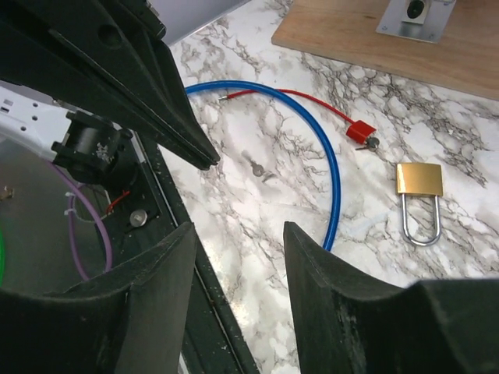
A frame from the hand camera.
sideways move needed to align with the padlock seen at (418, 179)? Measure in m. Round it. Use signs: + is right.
+0.23
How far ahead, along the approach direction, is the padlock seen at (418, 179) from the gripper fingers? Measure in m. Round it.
0.19
